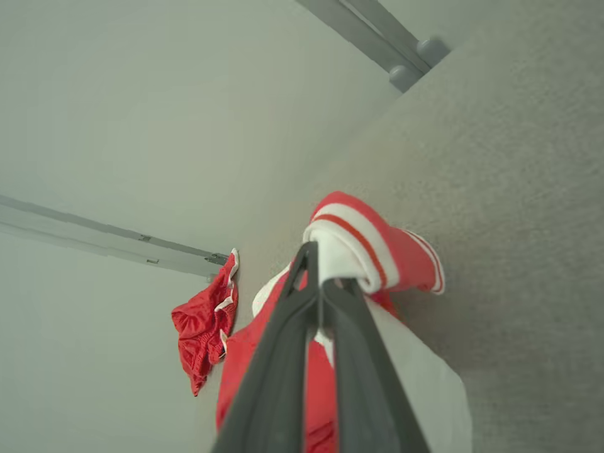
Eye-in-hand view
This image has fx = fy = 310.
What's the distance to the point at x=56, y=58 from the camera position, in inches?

22.4 in

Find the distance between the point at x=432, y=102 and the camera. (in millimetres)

301 mm

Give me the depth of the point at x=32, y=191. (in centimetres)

84.3 cm

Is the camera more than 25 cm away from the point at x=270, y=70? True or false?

true

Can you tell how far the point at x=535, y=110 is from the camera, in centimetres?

20.7 cm

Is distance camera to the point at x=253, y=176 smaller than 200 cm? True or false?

true

